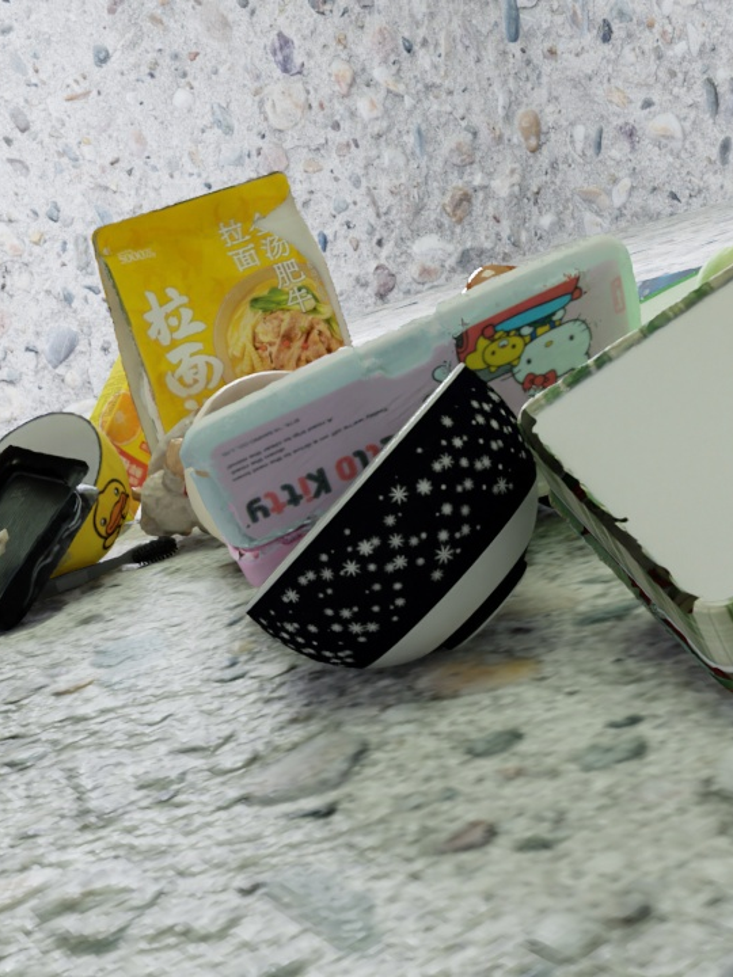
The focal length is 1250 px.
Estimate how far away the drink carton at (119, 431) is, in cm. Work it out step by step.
Edges: (106, 380), (139, 488)
True span ~ 8.9 cm
Apparent span = sqrt((139 - 106)**2 + (488 - 380)**2) = 113 px
Depth = focal length * true span / apparent span = 1250 * 8.9 / 113 = 98.5 cm
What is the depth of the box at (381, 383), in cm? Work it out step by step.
Edges: (200, 519), (616, 240)
True span ~ 22.2 cm
Apparent span = sqrt((616 - 200)**2 + (519 - 240)**2) = 501 px
Depth = focal length * true span / apparent span = 1250 * 22.2 / 501 = 55.4 cm
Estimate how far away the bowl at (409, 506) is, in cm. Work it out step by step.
Edges: (513, 413), (298, 653)
True span ~ 11.7 cm
Apparent span = sqrt((513 - 298)**2 + (653 - 413)**2) = 322 px
Depth = focal length * true span / apparent span = 1250 * 11.7 / 322 = 45.4 cm
